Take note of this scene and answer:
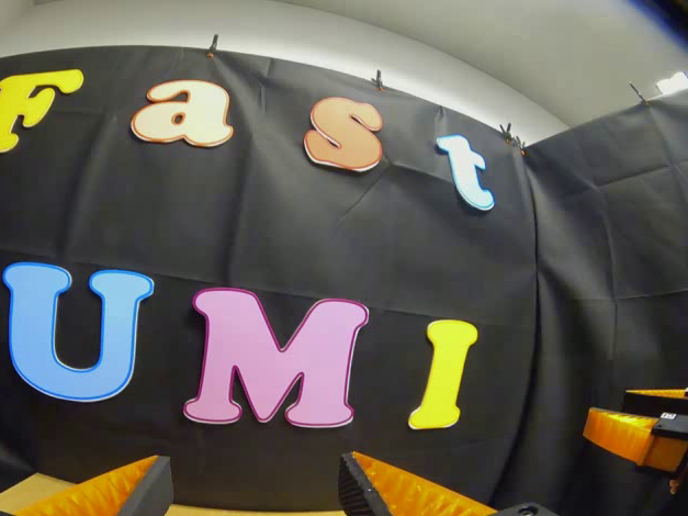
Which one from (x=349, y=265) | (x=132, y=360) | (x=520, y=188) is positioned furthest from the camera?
(x=520, y=188)

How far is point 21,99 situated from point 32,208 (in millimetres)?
439

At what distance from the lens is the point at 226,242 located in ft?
2.242

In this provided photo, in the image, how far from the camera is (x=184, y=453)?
0.574 meters

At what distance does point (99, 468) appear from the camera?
1.627ft

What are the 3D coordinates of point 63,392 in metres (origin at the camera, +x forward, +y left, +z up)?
(0.483, 0.548, -0.300)

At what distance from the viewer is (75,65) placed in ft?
2.145

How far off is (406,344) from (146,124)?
2.758ft

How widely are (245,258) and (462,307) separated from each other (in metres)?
0.557

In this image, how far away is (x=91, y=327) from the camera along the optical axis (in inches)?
21.11

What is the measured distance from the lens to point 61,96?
2.015 ft

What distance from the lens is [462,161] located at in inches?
40.00

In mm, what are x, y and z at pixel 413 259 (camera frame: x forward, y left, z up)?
(839, -168, -2)

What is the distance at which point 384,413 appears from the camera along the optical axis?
731 millimetres

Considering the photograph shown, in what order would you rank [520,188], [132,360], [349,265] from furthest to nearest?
1. [520,188]
2. [349,265]
3. [132,360]

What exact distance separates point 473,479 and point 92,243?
3.995 feet

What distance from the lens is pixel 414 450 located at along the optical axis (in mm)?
741

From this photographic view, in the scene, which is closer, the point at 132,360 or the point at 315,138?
the point at 132,360

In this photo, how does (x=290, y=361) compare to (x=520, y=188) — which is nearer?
(x=290, y=361)

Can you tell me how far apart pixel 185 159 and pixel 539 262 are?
107.8cm

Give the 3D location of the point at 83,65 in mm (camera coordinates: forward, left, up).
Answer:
(663, 679, 681)

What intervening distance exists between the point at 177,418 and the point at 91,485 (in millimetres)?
623

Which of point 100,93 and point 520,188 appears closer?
point 100,93
